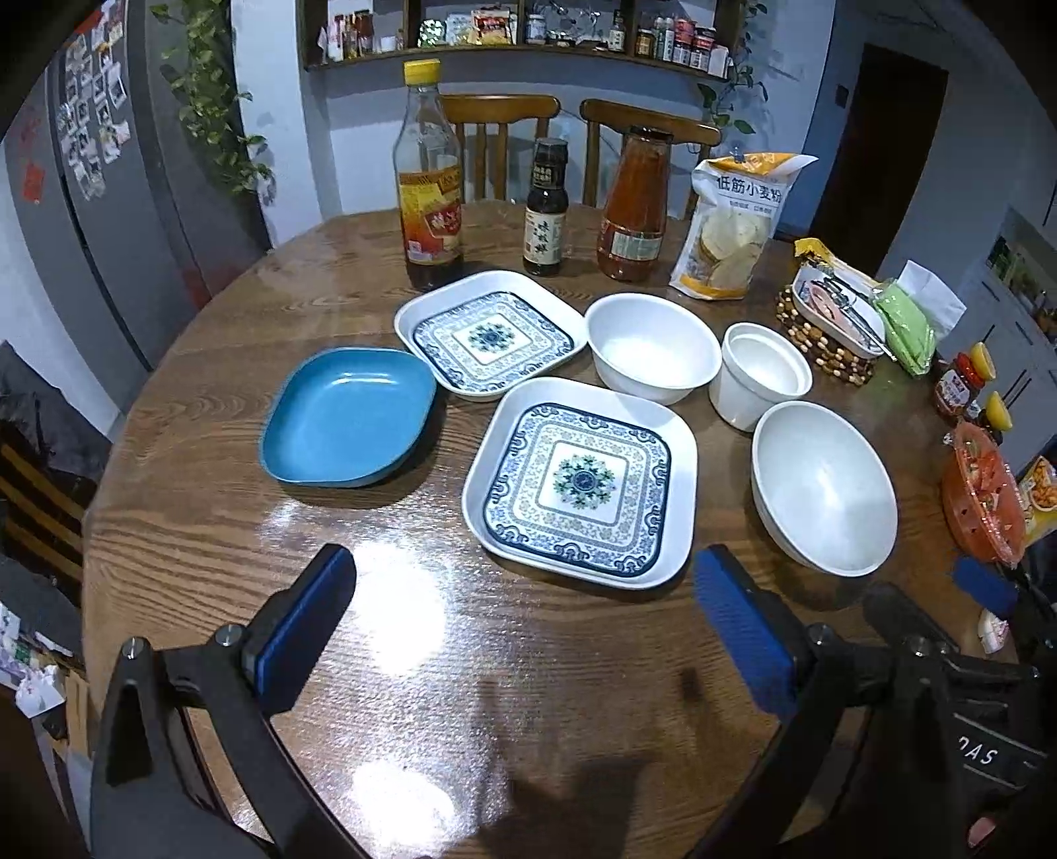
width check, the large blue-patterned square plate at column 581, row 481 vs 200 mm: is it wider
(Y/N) N.
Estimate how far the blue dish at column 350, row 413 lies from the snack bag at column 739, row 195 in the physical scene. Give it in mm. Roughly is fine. Roughly 445 mm.
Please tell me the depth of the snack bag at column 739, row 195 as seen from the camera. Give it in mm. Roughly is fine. Roughly 343 mm.
